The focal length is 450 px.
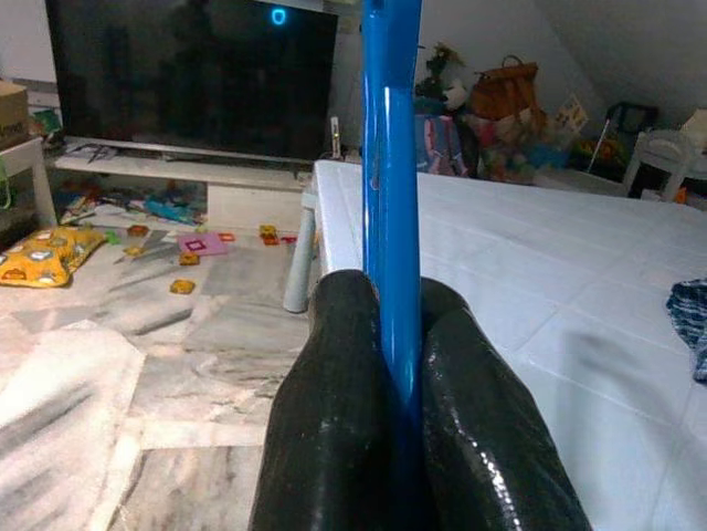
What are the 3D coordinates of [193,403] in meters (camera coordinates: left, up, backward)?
(0.424, -0.358, -1.173)

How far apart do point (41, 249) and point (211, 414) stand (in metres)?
0.988

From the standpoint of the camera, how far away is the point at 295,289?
1593mm

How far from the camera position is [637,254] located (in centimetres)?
58.6

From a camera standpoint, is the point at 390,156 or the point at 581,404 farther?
the point at 581,404

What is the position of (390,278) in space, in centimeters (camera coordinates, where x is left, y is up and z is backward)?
(-0.6, -0.2, -7.6)

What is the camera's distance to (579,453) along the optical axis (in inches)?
10.06

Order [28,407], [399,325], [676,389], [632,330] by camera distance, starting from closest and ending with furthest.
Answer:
[399,325] < [676,389] < [632,330] < [28,407]

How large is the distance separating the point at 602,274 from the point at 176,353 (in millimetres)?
1186

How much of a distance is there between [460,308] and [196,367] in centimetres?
133.5

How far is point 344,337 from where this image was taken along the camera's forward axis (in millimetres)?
70

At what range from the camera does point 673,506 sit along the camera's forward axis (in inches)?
9.14

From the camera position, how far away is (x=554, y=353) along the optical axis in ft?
1.130

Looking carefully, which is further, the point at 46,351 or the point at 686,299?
the point at 46,351

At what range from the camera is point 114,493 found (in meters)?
0.926

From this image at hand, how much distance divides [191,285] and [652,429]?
5.225 ft

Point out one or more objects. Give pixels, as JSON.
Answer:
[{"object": "hanger bar", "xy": [392, 199]}]

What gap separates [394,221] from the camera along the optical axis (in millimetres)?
81
